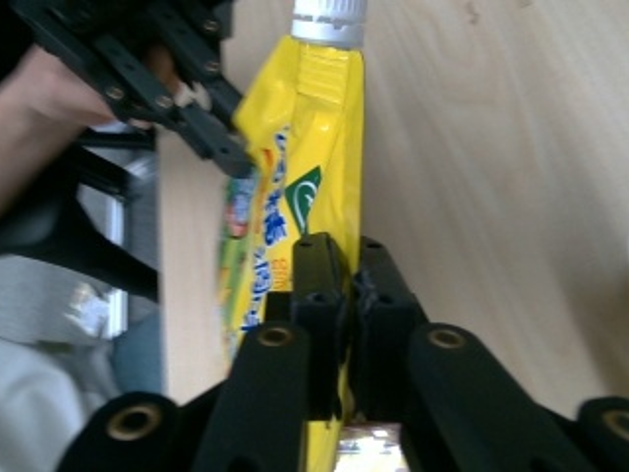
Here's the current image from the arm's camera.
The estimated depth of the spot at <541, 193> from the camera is 21.1 centimeters.
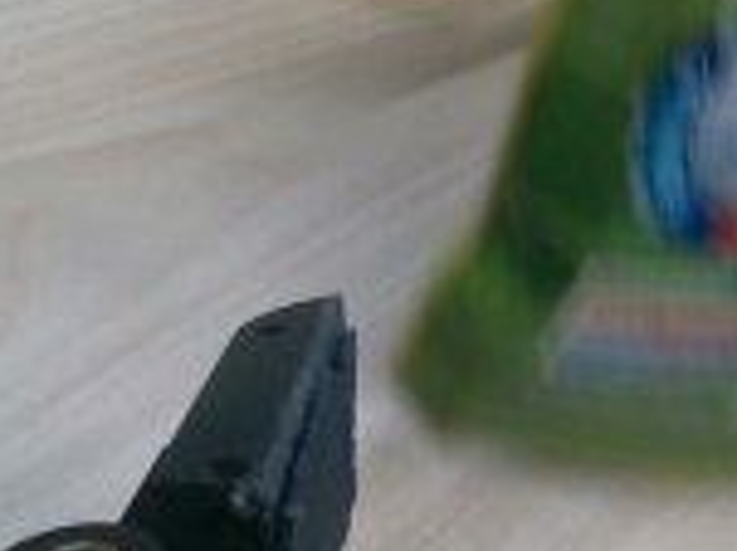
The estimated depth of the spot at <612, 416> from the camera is 16.9 centimeters.
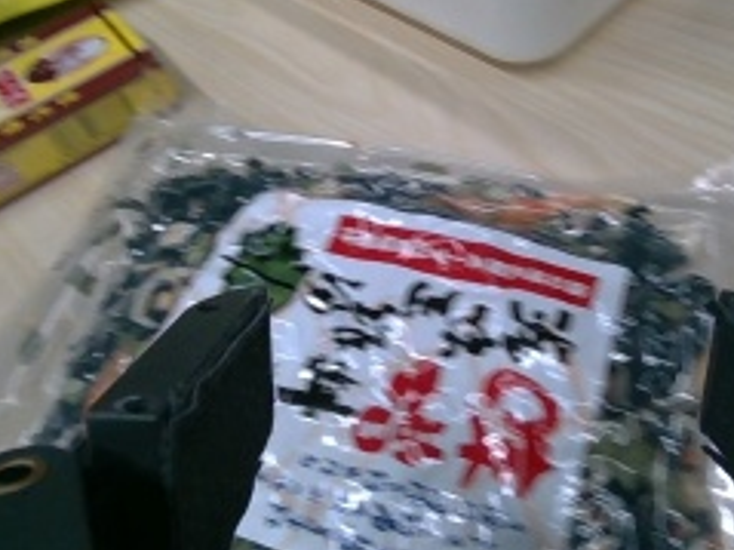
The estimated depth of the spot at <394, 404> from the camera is 16.5 centimeters.
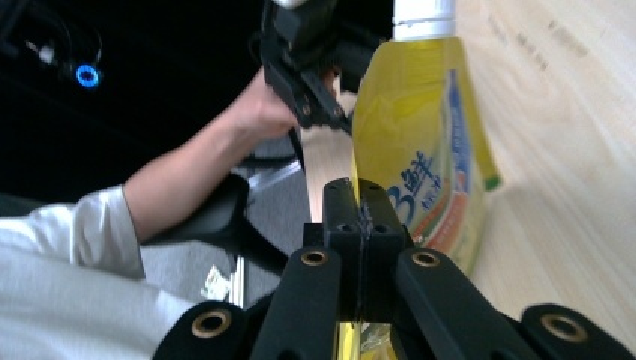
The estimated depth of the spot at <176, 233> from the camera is 47.2 centimeters.
